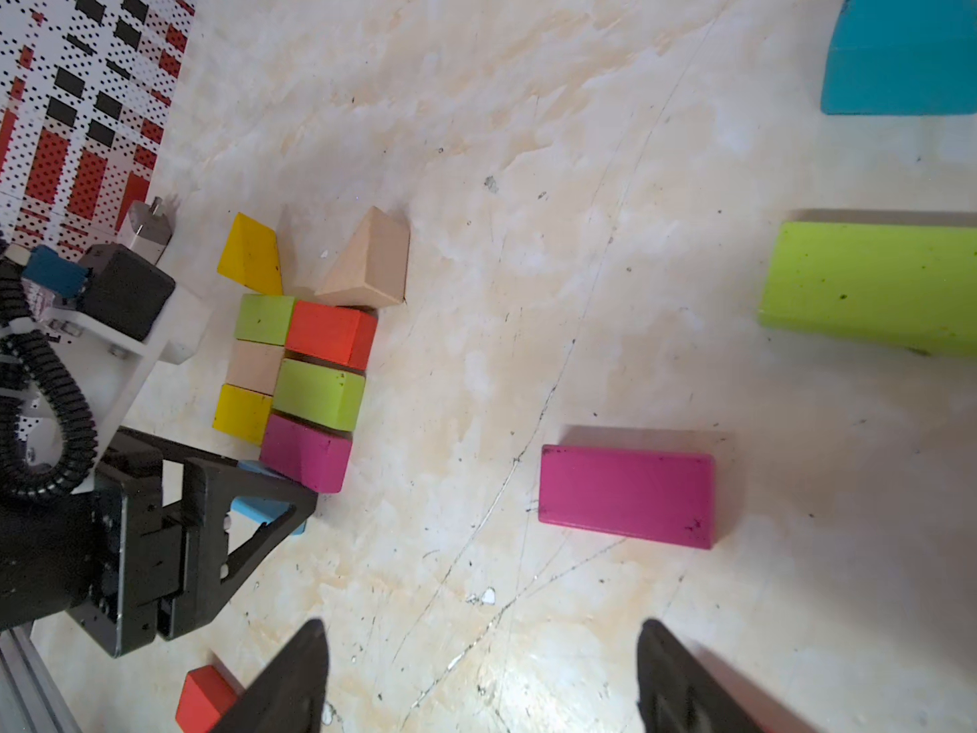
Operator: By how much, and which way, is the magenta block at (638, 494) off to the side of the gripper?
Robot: The horizontal offset in the image from the tool tip to the magenta block at (638, 494) is 0.056 m right.
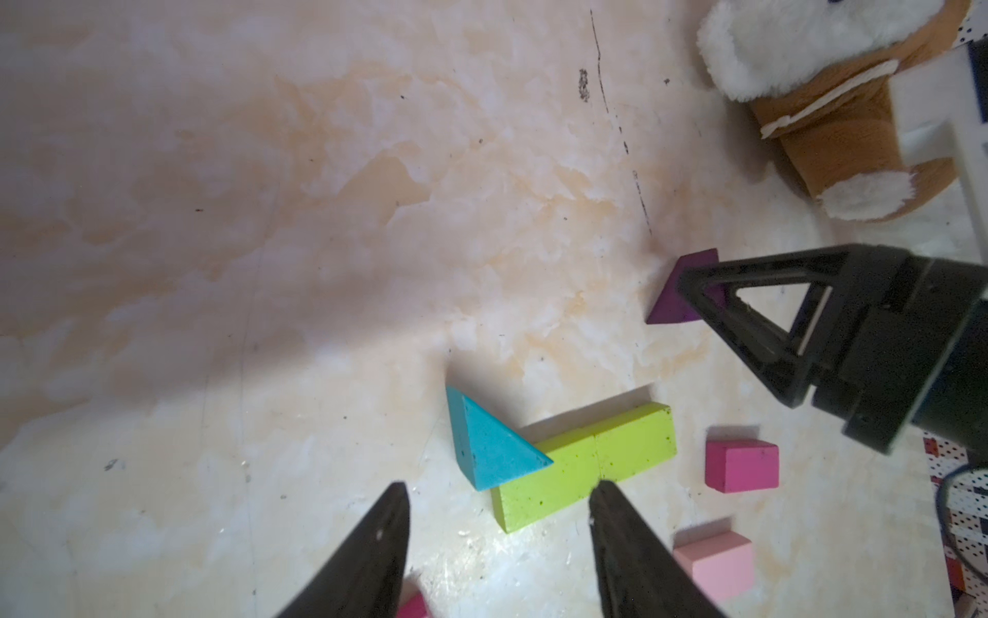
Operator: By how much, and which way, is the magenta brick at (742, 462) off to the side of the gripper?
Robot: The horizontal offset in the image from the tool tip to the magenta brick at (742, 462) is 0.169 m right.
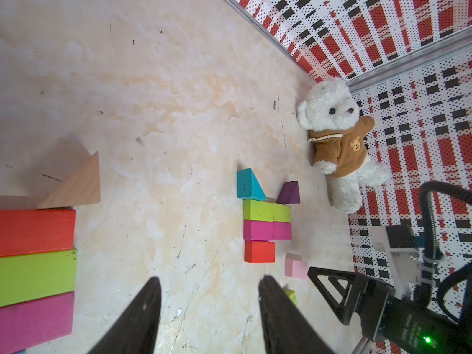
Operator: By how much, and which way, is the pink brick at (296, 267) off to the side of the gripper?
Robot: The horizontal offset in the image from the tool tip to the pink brick at (296, 267) is 0.159 m right.
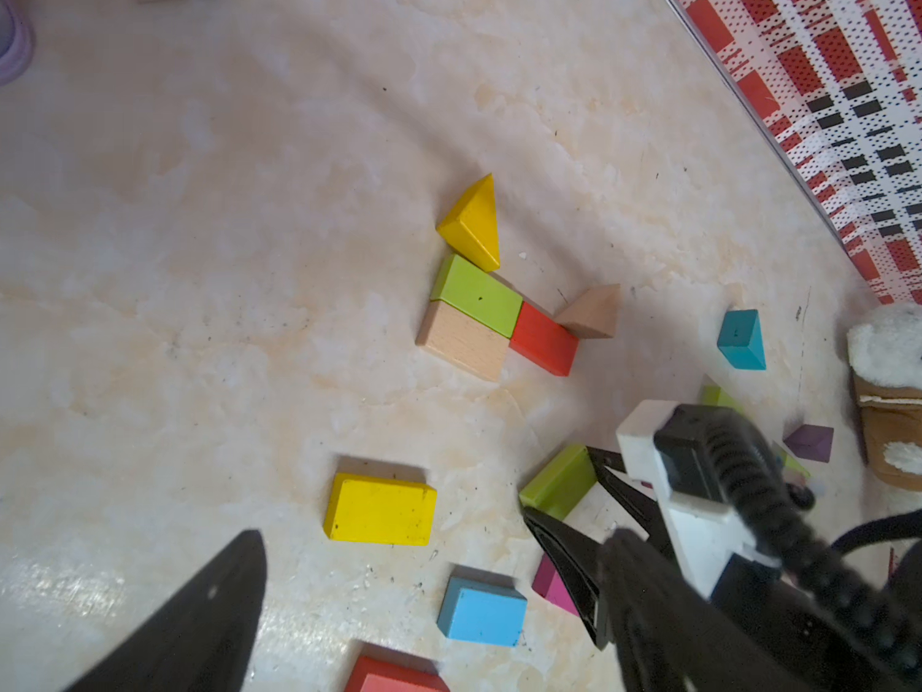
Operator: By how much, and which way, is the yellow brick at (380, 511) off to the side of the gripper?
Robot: The horizontal offset in the image from the tool tip to the yellow brick at (380, 511) is 0.030 m left.
